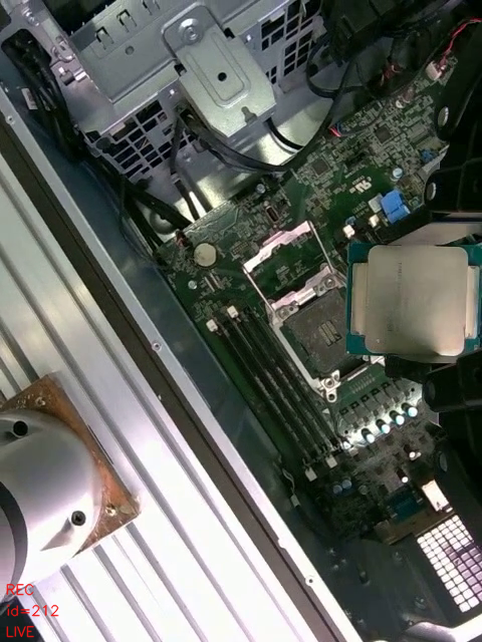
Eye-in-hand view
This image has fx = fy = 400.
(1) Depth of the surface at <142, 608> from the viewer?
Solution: Approximately 37.7 centimeters
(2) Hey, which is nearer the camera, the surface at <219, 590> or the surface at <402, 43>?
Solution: The surface at <402, 43>
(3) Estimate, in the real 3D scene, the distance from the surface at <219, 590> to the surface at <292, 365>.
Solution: Approximately 22.7 centimeters
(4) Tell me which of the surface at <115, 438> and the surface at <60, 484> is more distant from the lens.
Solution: The surface at <115, 438>
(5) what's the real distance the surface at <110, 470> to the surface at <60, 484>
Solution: Approximately 5.4 centimeters
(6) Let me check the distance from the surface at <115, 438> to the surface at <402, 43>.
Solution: Approximately 42.3 centimeters
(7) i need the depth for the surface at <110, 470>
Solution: Approximately 36.9 centimeters
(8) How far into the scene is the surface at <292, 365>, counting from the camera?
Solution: Approximately 34.0 centimeters
